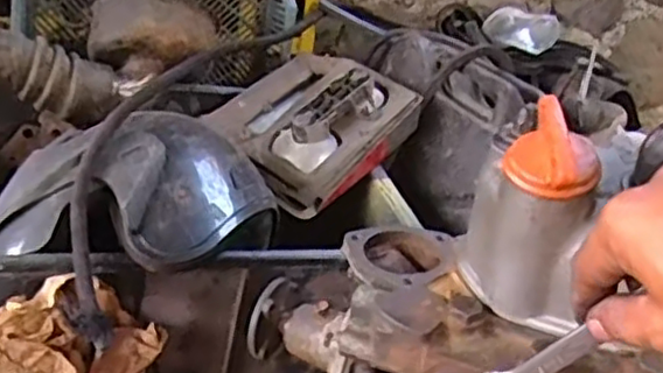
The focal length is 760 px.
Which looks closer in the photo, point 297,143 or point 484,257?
point 484,257

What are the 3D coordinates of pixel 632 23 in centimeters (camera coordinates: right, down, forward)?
(56.7, -30.7, 146.5)

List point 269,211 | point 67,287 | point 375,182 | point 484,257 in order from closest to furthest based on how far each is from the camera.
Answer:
1. point 484,257
2. point 67,287
3. point 269,211
4. point 375,182

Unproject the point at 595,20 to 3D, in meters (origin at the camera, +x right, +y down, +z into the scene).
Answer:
(0.489, -0.307, 1.434)

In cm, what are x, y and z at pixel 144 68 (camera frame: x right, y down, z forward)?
(-23.9, -15.1, 97.3)

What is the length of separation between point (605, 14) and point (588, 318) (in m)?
1.218

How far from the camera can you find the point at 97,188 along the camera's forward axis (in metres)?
0.744

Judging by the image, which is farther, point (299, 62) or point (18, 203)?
point (299, 62)

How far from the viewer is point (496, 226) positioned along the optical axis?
1.524 ft

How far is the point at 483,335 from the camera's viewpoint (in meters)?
0.464

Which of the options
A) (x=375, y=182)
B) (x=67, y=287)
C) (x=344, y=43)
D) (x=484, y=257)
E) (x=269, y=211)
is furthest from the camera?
(x=344, y=43)

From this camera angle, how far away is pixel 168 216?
0.732 metres

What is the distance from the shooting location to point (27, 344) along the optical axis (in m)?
0.703

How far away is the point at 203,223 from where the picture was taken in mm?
747

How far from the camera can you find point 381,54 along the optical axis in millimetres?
1148

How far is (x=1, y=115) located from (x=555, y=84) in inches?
32.73

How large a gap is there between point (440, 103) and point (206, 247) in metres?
0.426

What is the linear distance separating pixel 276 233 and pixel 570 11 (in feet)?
2.702

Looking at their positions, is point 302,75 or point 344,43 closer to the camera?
point 302,75

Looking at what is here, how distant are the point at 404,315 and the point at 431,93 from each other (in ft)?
1.994

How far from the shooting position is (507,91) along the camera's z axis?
3.306 feet

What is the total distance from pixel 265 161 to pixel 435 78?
0.912 feet

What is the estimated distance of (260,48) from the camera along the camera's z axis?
1.149 m
